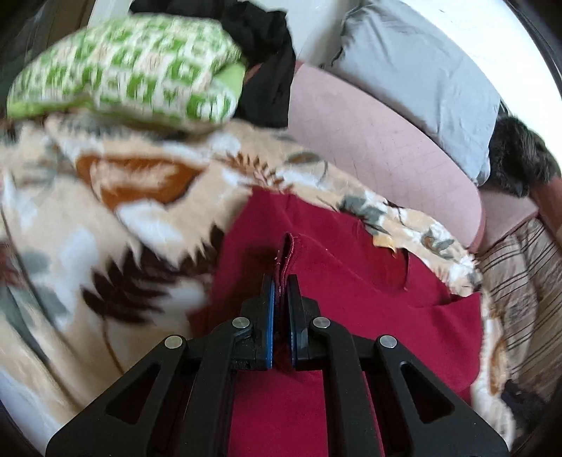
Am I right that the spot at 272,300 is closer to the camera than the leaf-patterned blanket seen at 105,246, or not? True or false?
true
